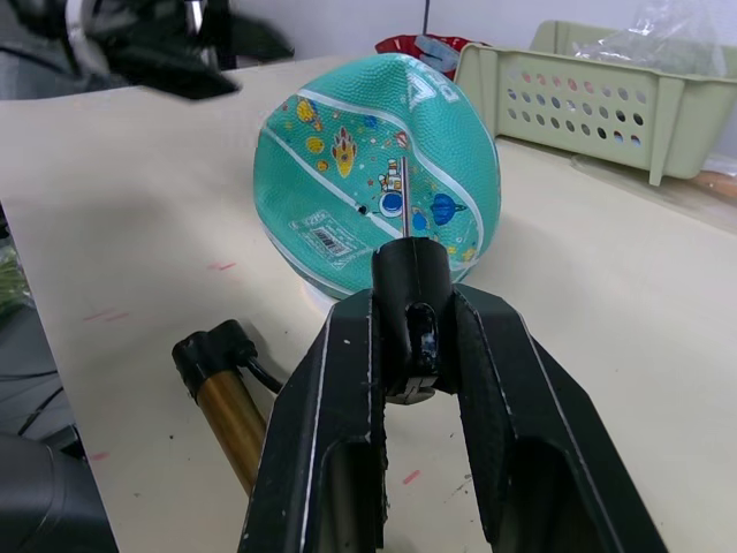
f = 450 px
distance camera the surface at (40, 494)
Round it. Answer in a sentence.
The surface at (40, 494) has a depth from the camera of 37 centimeters.
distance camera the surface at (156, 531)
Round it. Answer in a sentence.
The surface at (156, 531) has a depth from the camera of 22 centimeters.
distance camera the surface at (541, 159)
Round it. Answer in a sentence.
The surface at (541, 159) has a depth from the camera of 55 centimeters.
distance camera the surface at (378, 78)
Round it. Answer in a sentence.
The surface at (378, 78) has a depth from the camera of 29 centimeters.
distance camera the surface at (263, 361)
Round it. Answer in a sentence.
The surface at (263, 361) has a depth from the camera of 30 centimeters.
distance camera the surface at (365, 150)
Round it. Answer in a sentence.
The surface at (365, 150) has a depth from the camera of 31 centimeters.
